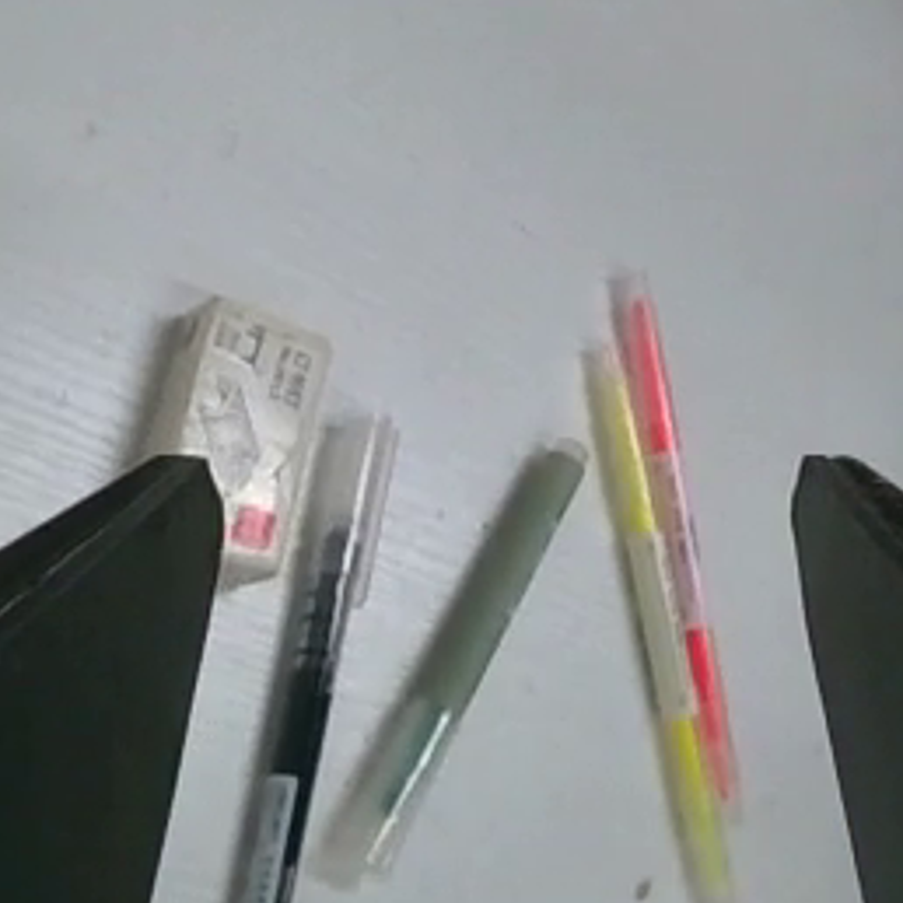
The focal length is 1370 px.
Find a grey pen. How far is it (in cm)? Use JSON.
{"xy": [411, 750], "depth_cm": 30.1}
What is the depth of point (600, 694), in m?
0.346
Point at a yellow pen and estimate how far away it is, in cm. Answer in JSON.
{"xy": [698, 820], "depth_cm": 35.0}
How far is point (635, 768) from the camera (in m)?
0.346
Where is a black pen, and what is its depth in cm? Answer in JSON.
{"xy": [355, 456], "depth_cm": 31.6}
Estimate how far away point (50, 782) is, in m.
0.100
